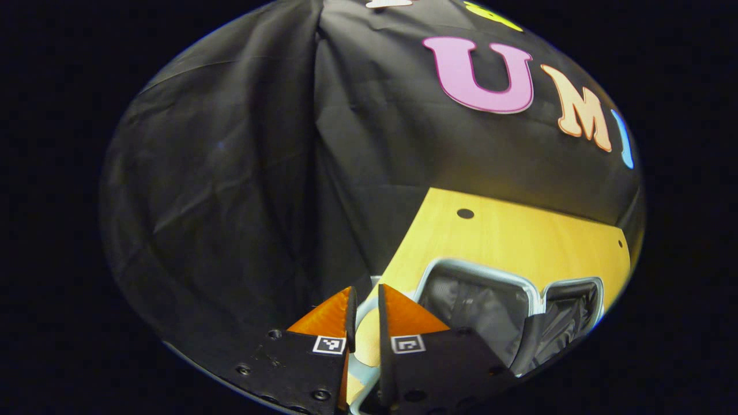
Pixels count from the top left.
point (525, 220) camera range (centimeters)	41
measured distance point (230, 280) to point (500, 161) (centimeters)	85
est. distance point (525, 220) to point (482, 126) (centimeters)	34
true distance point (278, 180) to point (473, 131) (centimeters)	59
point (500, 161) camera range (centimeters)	44
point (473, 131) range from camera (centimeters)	43
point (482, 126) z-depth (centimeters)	40
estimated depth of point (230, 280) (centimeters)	34
